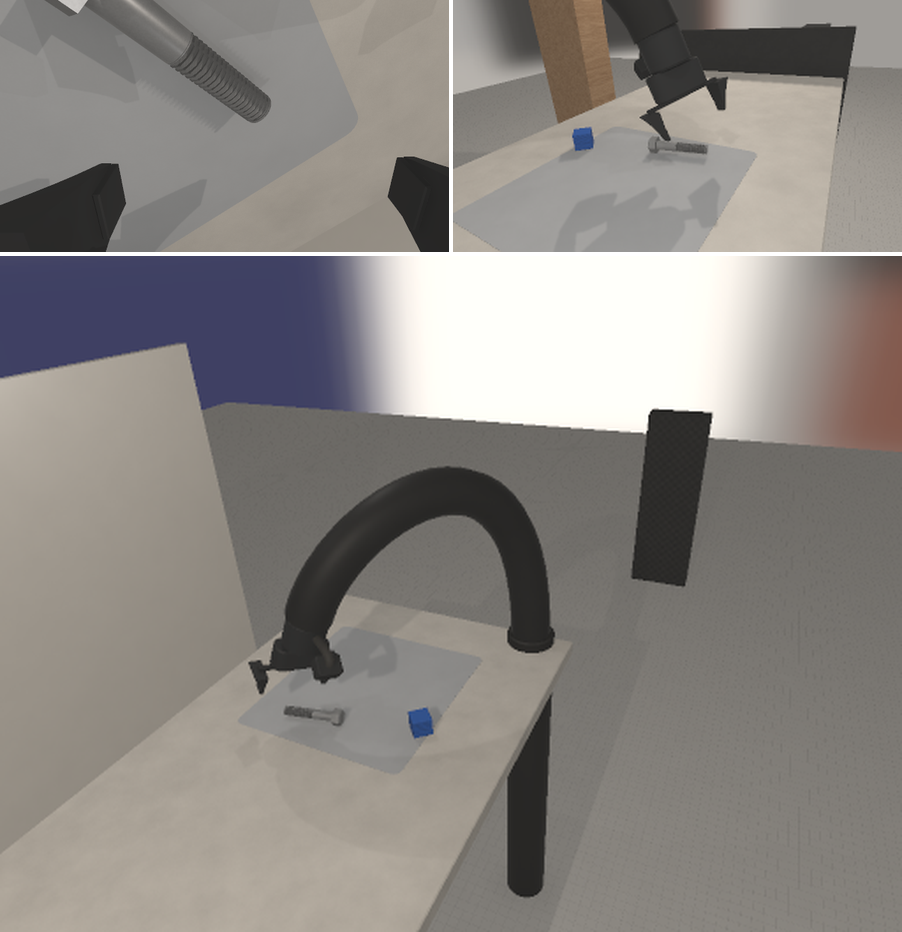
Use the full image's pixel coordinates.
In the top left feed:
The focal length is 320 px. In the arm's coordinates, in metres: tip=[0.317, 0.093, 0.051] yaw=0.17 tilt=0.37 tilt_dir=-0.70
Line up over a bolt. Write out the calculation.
Bolt: at (178, 51)
Spot straight below the gripper: (220, 92)
Gap right in the picture ≈ -0.019 m
Gap up in the picture ≈ 0.035 m
Picture right, in the arm's axes = (cos(yaw), sin(yaw)) = (cos(0.17), sin(0.17)) = (0.986, 0.169)
Picture up, in the arm's axes = (-sin(yaw), cos(yaw)) = (-0.169, 0.986)
Move = gap right × picture right + gap up × picture up = -0.019 × (0.986, 0.169) + 0.035 × (-0.169, 0.986) = (-0.025, 0.031) m
Target = tip + move = (0.317, 0.093) + (-0.025, 0.031) = (0.292, 0.124) m
Distance to move = √((-0.025)² + 0.031²) = 0.040 m
Lined up before the move (within 0.02 m)? 0.040 ≥ 0.02, so no
